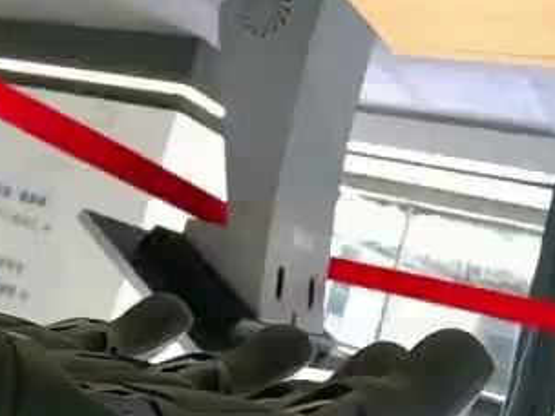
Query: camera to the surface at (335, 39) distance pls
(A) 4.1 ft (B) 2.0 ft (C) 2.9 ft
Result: (A) 4.1 ft
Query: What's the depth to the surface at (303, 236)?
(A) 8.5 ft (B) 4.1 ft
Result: (B) 4.1 ft
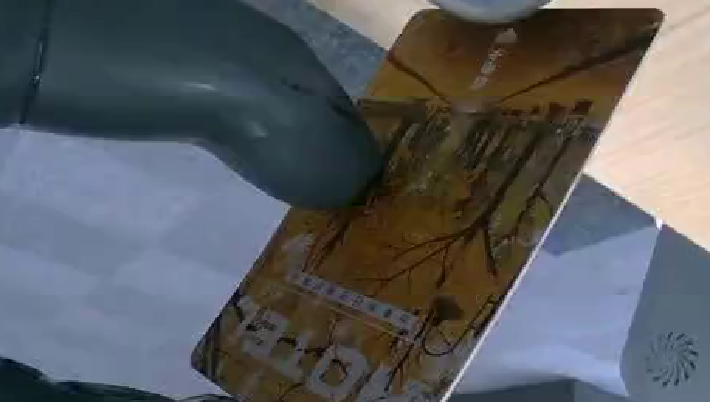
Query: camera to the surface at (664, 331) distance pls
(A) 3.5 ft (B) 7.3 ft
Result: (A) 3.5 ft
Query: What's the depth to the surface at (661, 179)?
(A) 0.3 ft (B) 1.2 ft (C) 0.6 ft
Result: (C) 0.6 ft
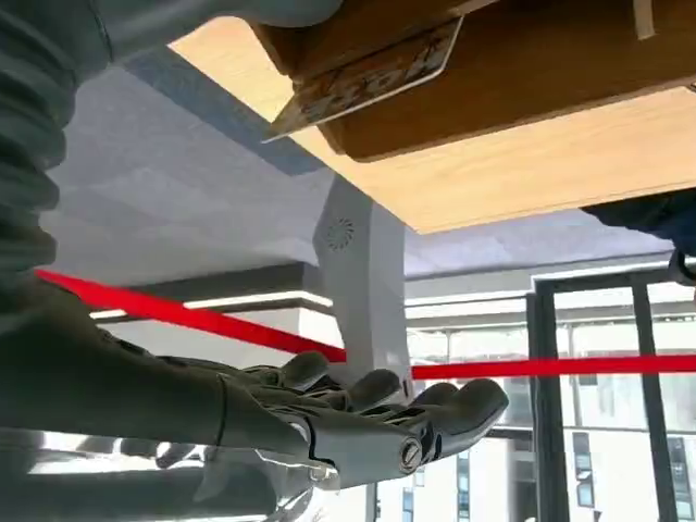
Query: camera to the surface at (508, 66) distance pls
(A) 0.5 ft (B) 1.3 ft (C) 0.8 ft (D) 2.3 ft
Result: (A) 0.5 ft
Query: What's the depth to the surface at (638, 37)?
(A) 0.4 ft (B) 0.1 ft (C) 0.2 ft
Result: (A) 0.4 ft
